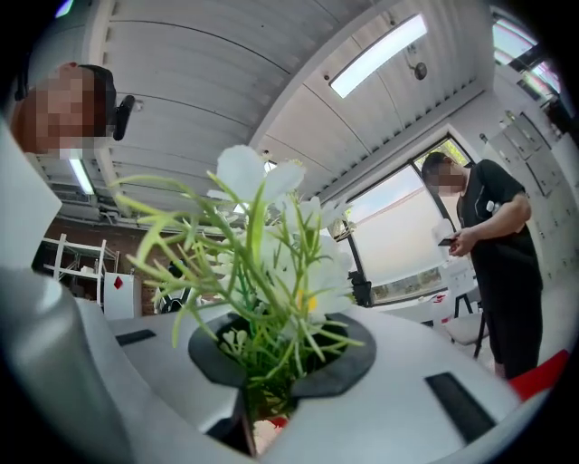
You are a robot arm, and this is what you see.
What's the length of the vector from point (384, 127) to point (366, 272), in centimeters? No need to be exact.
Estimated: 257cm.

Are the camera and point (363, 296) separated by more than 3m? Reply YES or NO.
NO

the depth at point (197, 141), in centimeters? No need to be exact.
138cm, roughly.

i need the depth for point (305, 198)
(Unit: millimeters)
Close to 3123mm.

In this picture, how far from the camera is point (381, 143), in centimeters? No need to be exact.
Approximately 186cm.

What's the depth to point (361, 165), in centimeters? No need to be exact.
That's 223cm.

